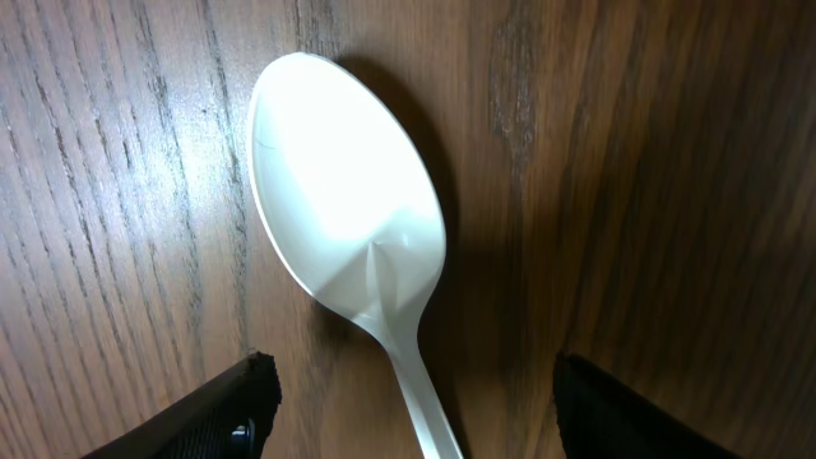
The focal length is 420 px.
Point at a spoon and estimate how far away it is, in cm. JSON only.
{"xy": [344, 195], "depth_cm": 9.7}
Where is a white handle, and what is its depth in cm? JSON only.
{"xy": [435, 434], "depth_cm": 12.2}
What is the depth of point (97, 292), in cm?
11.1
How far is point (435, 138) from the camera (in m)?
0.095
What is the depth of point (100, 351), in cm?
11.8
